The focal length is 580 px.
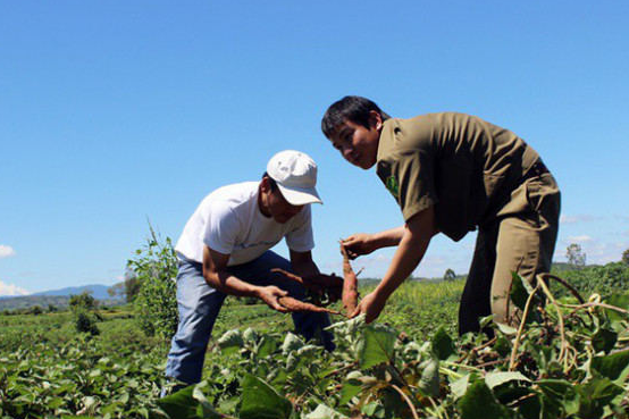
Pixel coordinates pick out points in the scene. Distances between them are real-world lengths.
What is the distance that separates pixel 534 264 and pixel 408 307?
11768mm

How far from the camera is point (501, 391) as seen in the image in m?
0.90

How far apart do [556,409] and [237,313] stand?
18.7m

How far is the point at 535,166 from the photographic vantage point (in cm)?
243

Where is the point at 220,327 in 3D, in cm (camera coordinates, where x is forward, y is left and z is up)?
(978, 159, -201)

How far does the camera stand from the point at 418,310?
12.5 m

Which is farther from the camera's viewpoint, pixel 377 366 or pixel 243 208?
pixel 243 208

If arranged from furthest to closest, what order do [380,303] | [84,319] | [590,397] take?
1. [84,319]
2. [380,303]
3. [590,397]

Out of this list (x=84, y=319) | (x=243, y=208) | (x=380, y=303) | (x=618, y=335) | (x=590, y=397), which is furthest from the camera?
(x=84, y=319)

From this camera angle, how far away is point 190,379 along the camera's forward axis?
131 inches

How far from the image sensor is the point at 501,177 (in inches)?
94.1

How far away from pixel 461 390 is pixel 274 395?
0.29 metres

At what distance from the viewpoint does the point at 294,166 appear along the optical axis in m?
2.93

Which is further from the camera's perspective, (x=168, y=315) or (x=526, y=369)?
(x=168, y=315)

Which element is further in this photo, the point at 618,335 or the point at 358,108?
the point at 358,108

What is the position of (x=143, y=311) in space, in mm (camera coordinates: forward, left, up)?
(9974, 2965, -1773)

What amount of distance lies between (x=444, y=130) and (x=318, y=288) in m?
0.95

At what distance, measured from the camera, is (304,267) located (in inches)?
143

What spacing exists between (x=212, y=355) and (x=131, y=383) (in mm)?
4768

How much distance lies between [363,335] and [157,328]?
332 inches

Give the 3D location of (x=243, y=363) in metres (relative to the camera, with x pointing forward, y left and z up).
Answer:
(1.21, 0.15, -0.32)

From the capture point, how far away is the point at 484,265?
2620mm

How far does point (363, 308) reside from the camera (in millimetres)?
2232
